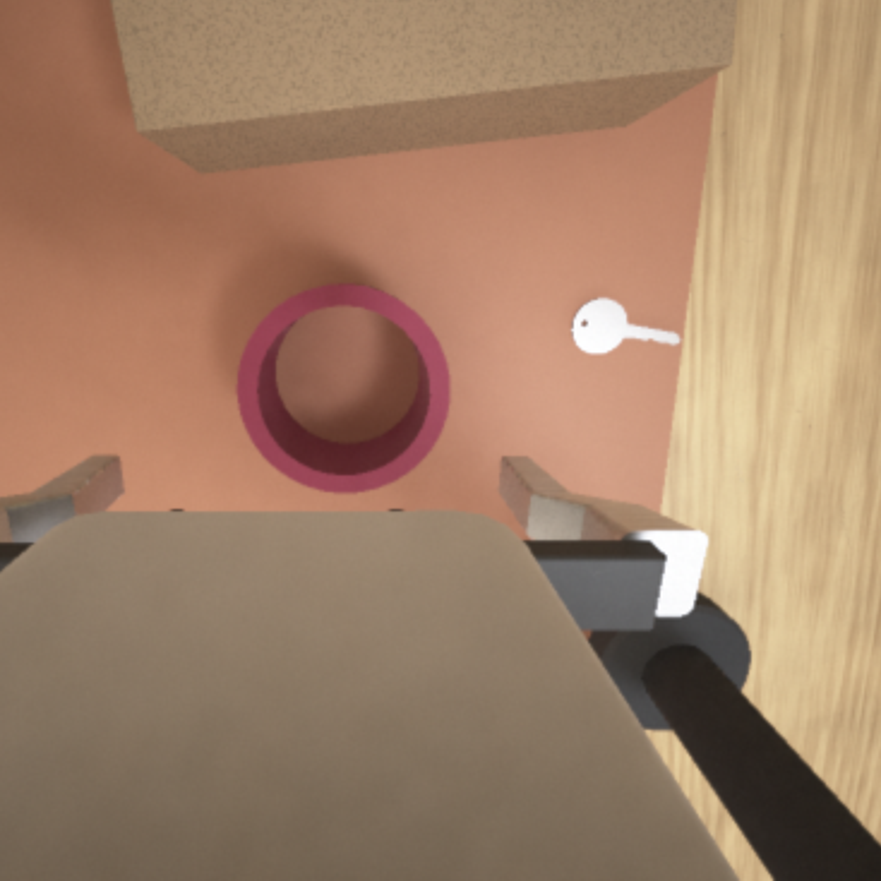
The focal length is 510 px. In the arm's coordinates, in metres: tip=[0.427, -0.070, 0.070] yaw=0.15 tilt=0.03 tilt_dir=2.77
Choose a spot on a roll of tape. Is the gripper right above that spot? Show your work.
Roll of tape: pixel (325, 454)
Where the gripper would land: (339, 375)
Error right in the image ≈ -0.005 m
Error up in the image ≈ -0.036 m
Image right, in the arm's axes = (cos(yaw), sin(yaw)) = (cos(0.15), sin(0.15)) = (0.989, 0.149)
Image up, in the arm's axes = (-sin(yaw), cos(yaw)) = (-0.149, 0.989)
Move = error right × image right + error up × image up = -0.005 × (0.989, 0.149) + (-0.036) × (-0.149, 0.989) = (0.000, -0.036) m
Target = tip + move = (0.427, -0.070) + (0.000, -0.036) = (0.427, -0.106) m
Distance to move = √(0.000² + (-0.036)²) = 0.036 m
Lined up (within 0.02 m)? 0.036 ≥ 0.02, so no
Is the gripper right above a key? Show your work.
Key: pixel (608, 327)
Where the gripper would land: (339, 375)
Error right in the image ≈ 0.139 m
Error up in the image ≈ 0.027 m
Image right, in the arm's axes = (cos(yaw), sin(yaw)) = (cos(0.15), sin(0.15)) = (0.989, 0.149)
Image up, in the arm's axes = (-sin(yaw), cos(yaw)) = (-0.149, 0.989)
Move = error right × image right + error up × image up = 0.139 × (0.989, 0.149) + 0.027 × (-0.149, 0.989) = (0.133, 0.047) m
Target = tip + move = (0.427, -0.070) + (0.133, 0.047) = (0.560, -0.023) m
Distance to move = √(0.133² + 0.047²) = 0.141 m
Lined up (within 0.02 m)? 0.141 ≥ 0.02, so no
